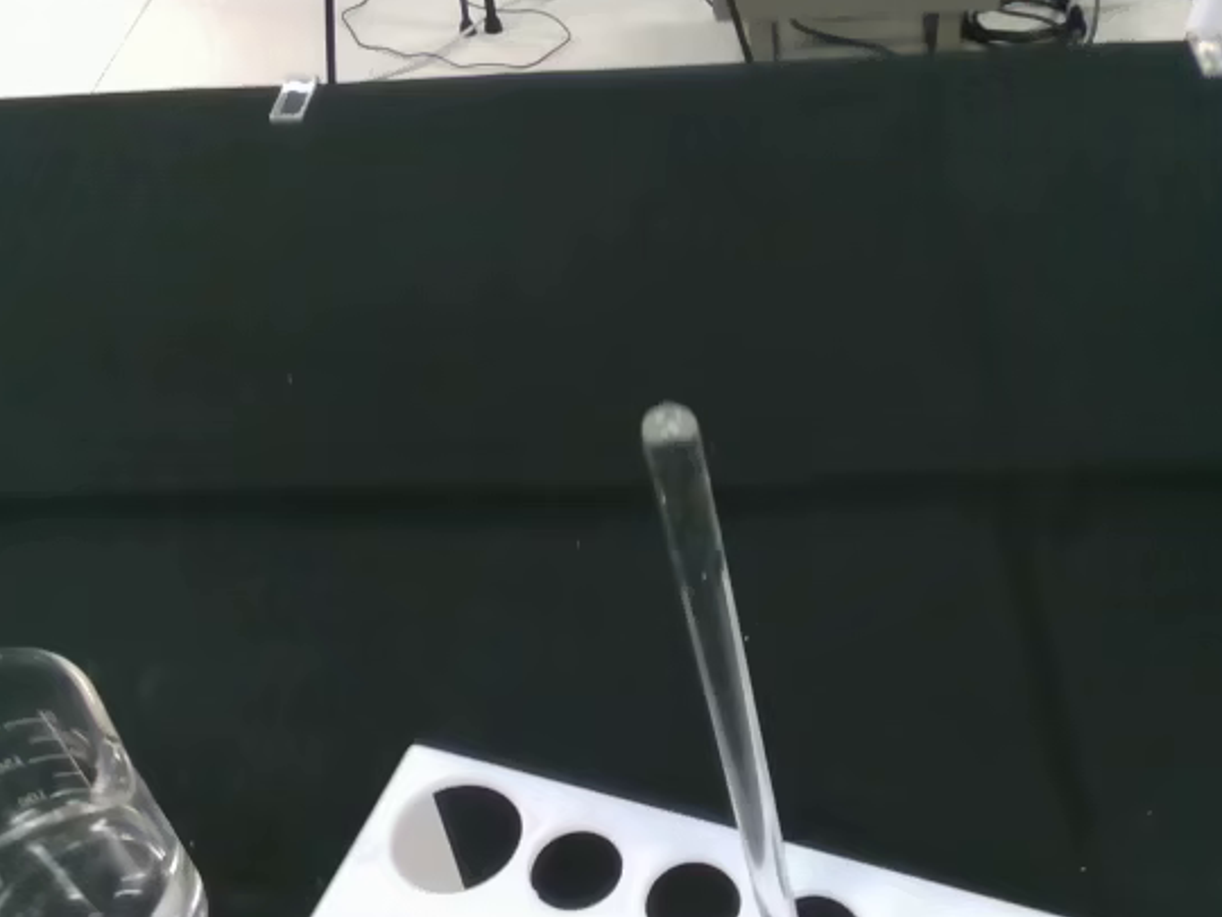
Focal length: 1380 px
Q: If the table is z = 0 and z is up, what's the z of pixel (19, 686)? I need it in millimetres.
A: It's 84 mm up.
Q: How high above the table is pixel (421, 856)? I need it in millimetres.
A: Its height is 79 mm.
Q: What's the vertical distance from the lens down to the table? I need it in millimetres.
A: It's 370 mm up.
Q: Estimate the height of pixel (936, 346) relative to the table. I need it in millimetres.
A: Its height is 0 mm.
